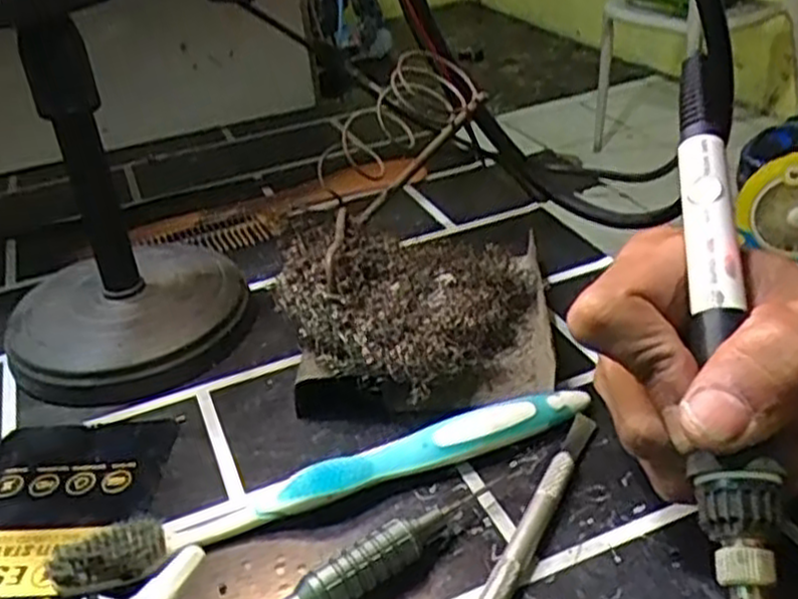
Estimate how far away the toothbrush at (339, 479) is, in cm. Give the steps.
Opposite edges: (47, 578), (589, 397)
Physical size parallel to the image plane ≈ 19.2 cm
Size in the image = √((589 − 47)² + (578 − 397)²) = 571 px
Focal length ≈ 800 px
Distance from the camera = focal length × physical size ÷ size in the image = 800 × 19.2 ÷ 571 = 26.9 cm
